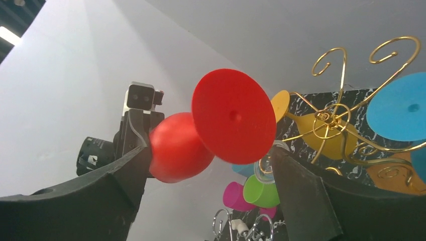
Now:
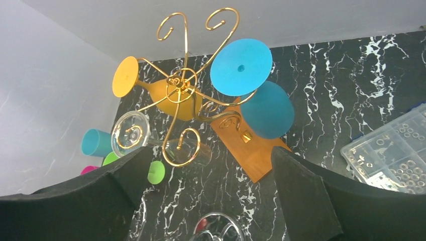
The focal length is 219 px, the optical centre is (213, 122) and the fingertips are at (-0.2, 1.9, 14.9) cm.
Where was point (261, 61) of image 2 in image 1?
out of view
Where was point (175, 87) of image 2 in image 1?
[323, 122]
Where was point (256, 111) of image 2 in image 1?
out of view
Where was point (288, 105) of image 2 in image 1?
out of view
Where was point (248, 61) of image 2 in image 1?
[424, 100]
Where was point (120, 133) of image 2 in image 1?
[262, 158]
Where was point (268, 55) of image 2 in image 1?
out of view
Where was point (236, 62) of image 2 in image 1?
[406, 100]
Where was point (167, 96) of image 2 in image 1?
[313, 130]
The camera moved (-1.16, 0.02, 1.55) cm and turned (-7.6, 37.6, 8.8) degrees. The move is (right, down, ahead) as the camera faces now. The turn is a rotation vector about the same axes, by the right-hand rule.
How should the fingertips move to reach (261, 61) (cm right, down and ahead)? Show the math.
Match in image 1: out of view, so can't triangulate
Depth by eye ≈ 24.2 cm
Right of the camera = (x - centre x) * depth / focal length = (261 - 213) * 24.2 / 219 = 5.3 cm
Down from the camera = (y - centre y) * depth / focal length = (61 - 122) * 24.2 / 219 = -6.7 cm
Offset = (right, down, depth) - fingertips = (5.3, -6.7, 24.2) - (-0.2, 1.9, 14.9) = (5.5, -8.6, 9.3) cm
Between the fingers? no
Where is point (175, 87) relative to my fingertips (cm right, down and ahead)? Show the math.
Match in image 1: (323, 122)
Lens distortion: small
Without the rotation = (323, 122) rotated by (7.6, -37.6, -8.8) degrees = (168, 88)
Shift in x = 168 - 175 = -7 px, too small to triangulate
Depth by eye ≈ 34.7 cm
Right of the camera ≈ -6.0 cm
Down from the camera ≈ -5.7 cm
Offset = (right, down, depth) - fingertips = (-6.0, -5.7, 34.7) - (-0.2, 1.9, 14.9) = (-5.8, -7.6, 19.8) cm
Between the fingers? no
